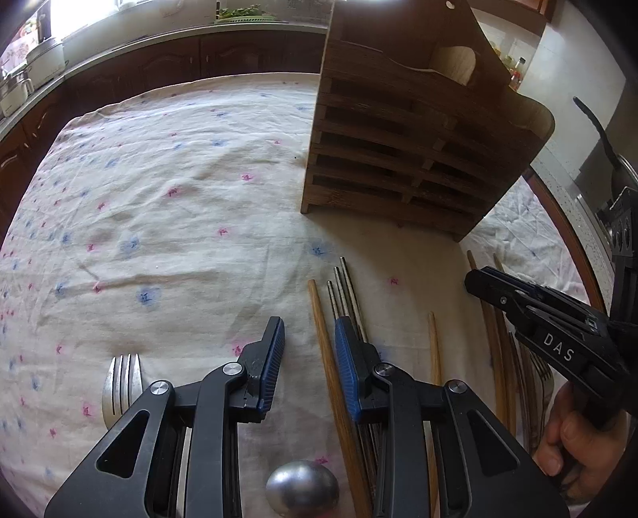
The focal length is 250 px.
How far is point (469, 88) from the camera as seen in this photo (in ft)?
0.254

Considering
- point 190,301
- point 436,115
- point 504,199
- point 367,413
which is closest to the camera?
point 367,413

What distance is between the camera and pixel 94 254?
0.126m

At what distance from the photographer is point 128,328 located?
109 mm

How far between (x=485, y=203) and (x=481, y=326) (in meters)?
0.091

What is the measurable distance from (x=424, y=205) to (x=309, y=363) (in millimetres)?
127

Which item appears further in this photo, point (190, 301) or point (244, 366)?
point (190, 301)

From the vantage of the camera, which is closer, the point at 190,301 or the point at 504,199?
the point at 190,301

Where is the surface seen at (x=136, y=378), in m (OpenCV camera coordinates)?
(-0.089, 0.061, 0.095)

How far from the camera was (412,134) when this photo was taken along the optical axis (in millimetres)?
110

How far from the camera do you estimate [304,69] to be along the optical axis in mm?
837

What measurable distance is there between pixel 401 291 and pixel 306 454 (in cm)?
11.1

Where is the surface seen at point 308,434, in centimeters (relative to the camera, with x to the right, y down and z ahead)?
(0.1, 8.5, 9.9)

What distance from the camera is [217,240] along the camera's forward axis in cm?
14.7

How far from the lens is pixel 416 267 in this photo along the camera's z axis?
0.524 feet

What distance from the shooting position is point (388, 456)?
42 mm

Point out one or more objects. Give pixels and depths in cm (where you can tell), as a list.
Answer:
- wooden utensil rack (398, 159): 12.5 cm
- pan handle (601, 134)
- wooden chopstick (323, 330): 12.8 cm
- metal spoon bowl (301, 494)
- fork (121, 382): 9.1 cm

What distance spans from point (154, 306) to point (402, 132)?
16.5 cm
